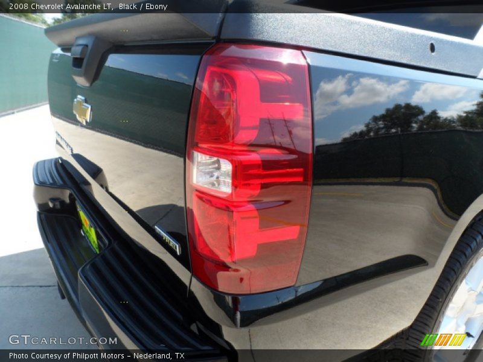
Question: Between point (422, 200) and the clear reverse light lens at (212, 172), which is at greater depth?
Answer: point (422, 200)

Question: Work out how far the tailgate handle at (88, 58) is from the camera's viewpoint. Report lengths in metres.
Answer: 1.545 m

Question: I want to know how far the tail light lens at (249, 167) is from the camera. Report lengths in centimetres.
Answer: 116.2 cm

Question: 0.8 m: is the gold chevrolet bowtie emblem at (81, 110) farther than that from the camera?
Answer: yep

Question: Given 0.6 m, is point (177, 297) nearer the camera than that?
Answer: nope

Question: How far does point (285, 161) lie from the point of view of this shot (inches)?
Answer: 46.5 in

